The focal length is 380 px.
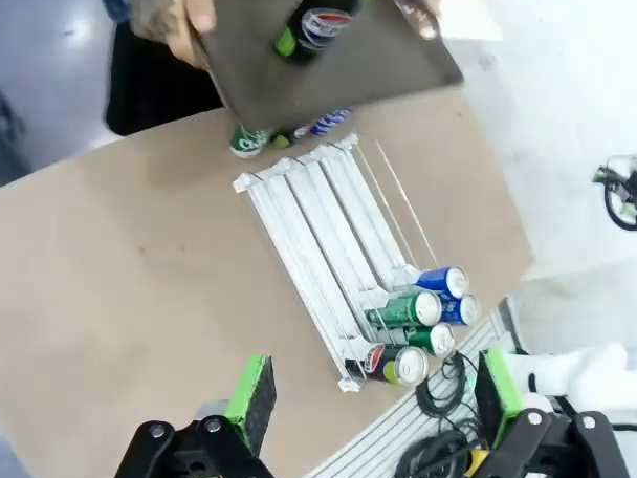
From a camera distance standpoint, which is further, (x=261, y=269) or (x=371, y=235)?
(x=371, y=235)

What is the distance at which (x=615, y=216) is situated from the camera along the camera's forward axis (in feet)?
2.159

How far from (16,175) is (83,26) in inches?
31.10

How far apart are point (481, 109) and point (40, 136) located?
2.098 metres

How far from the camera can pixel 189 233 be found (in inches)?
20.49

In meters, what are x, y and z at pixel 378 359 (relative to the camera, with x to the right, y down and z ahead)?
(0.085, 0.168, 0.511)

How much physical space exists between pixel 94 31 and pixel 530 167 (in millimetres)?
2225

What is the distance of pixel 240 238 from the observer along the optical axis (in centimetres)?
55.6

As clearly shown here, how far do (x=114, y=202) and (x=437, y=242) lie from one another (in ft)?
1.969

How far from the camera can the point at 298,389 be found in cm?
55.1

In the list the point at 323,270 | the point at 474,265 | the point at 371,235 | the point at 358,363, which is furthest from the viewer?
the point at 474,265

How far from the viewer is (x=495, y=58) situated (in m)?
1.634

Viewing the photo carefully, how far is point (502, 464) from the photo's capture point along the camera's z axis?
0.069 metres

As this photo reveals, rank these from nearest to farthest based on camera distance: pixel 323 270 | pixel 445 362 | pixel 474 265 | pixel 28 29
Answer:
1. pixel 323 270
2. pixel 474 265
3. pixel 445 362
4. pixel 28 29

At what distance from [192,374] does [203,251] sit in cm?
17.6

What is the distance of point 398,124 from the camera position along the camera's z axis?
769 mm

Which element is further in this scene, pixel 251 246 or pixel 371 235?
pixel 371 235

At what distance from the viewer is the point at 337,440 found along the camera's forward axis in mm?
562

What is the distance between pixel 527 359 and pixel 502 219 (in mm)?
382

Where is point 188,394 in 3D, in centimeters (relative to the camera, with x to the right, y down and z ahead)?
(-17.9, 21.3, 47.1)

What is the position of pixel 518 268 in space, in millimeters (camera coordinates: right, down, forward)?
(518, 76, 891)

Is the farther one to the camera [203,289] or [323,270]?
[323,270]

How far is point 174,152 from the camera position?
0.530 meters
